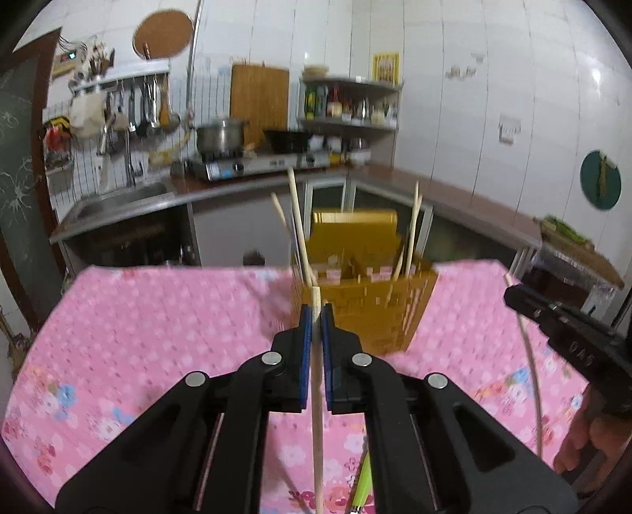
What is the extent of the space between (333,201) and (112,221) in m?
1.137

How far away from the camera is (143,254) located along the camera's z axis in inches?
40.49

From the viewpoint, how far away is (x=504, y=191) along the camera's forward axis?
115.9 centimetres

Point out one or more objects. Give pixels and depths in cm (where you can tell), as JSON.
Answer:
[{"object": "pink floral tablecloth", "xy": [158, 317], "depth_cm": 30.7}, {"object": "green utensil", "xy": [362, 482]}, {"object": "yellow slotted holder", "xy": [379, 313], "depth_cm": 24.9}, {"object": "chopstick", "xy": [317, 414], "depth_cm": 10.4}]

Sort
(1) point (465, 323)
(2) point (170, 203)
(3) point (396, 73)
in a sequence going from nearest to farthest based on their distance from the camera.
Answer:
(1) point (465, 323), (2) point (170, 203), (3) point (396, 73)

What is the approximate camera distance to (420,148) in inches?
60.05

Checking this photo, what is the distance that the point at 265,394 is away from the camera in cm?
6.3

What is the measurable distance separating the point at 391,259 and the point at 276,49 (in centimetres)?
172.8

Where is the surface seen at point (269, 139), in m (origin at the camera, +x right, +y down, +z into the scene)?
(-0.266, -0.642, 1.274)

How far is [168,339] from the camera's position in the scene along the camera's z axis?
0.276 meters

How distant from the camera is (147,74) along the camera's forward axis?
781 mm

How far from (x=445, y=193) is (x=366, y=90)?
40.79 inches

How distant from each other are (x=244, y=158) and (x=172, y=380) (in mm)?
1020

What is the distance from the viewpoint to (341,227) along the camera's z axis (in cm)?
27.4

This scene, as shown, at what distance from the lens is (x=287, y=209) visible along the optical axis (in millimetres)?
1280

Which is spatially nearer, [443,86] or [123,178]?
[123,178]

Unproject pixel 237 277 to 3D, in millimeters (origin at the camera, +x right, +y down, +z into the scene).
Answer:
(-137, 45, 415)

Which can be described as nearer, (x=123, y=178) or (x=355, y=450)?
(x=355, y=450)
